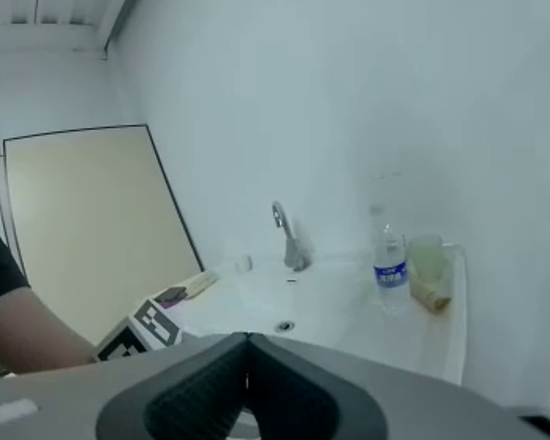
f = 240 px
- What is the Euclidean distance between point (41, 260) and point (346, 227)? Use centimeters. No need to be exact.
= 139
- Next, the distance between point (113, 317) and point (143, 230). Use centimeters. No need to be exact.
= 51
- Find the distance between the yellowish cup at (432, 274) and point (57, 81). Use centimeters. No need to be exact.
= 243
- Of point (190, 133) and the yellowish cup at (432, 274), which lies nearer to the camera?
= yellowish cup at (432, 274)
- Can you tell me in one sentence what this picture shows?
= A gripper faces a white sink with a metal faucet and a few items on its rim, while someone's arm and a black-and-white marker block are visible at the left.
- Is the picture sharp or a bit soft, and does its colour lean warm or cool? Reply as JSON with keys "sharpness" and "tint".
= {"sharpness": "a bit soft", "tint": "cool"}
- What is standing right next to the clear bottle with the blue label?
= a yellowish-green cup
